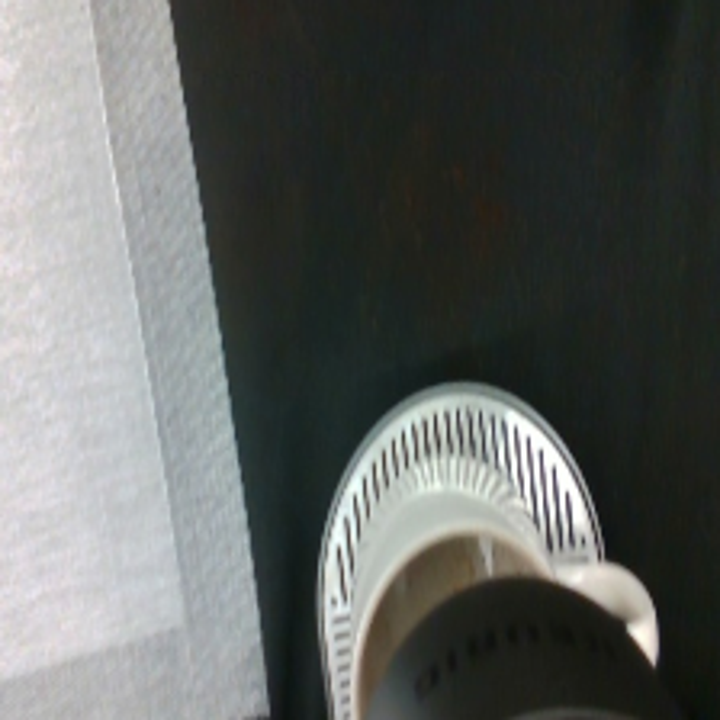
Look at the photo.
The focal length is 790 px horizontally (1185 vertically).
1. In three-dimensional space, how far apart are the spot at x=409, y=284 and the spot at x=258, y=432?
9.8 cm
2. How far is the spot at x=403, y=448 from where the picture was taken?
40.5 cm
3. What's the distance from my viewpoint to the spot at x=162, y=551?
43.8 cm
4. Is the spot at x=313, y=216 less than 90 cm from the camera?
yes
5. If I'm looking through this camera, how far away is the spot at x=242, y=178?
42.2 cm
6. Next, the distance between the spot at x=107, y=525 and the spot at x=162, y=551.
3.1 cm
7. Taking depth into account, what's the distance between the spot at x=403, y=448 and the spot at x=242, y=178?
12.9 cm
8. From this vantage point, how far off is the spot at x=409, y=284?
42.4 cm
